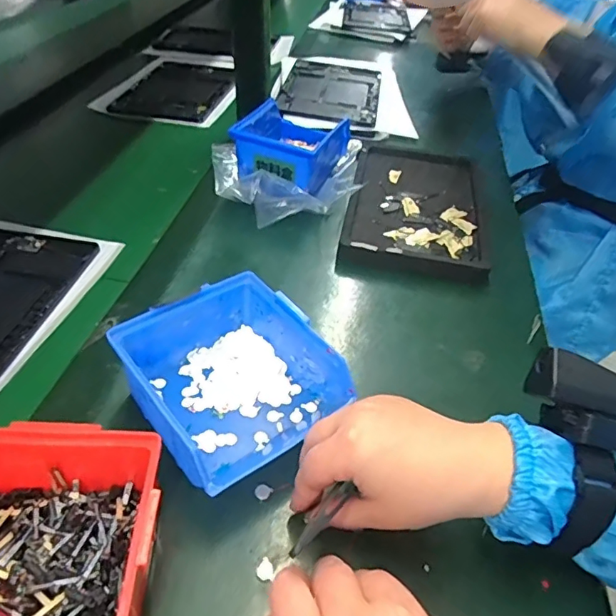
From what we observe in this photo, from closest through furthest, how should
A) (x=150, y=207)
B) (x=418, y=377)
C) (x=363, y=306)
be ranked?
(x=418, y=377), (x=363, y=306), (x=150, y=207)

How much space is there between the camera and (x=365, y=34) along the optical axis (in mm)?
1101

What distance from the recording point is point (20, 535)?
0.937 ft

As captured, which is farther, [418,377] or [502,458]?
[418,377]

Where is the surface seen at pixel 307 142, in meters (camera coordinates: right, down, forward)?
(0.000, -0.220, 0.673)

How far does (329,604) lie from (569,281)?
636 mm

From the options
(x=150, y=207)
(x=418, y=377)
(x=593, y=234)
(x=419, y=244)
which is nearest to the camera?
(x=418, y=377)

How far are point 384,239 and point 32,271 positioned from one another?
13.90 inches

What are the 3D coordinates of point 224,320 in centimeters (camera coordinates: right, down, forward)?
(-6.9, 1.0, 41.4)

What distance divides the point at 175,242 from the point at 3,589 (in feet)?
1.126

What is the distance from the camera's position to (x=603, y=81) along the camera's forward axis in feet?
1.480

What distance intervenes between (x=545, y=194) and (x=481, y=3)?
359mm

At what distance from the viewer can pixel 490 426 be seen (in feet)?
0.968

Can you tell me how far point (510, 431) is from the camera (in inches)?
11.25

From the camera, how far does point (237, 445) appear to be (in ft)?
1.177

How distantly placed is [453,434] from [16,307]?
38.4 cm

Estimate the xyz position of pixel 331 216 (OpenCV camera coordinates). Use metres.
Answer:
(0.027, -0.105, 0.579)

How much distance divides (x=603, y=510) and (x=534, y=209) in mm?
643

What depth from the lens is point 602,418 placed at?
26.7 centimetres

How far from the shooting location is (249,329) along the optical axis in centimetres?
42.7

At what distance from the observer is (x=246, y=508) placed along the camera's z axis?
0.329 meters

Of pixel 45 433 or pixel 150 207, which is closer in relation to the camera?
pixel 45 433

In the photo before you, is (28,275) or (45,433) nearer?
(45,433)
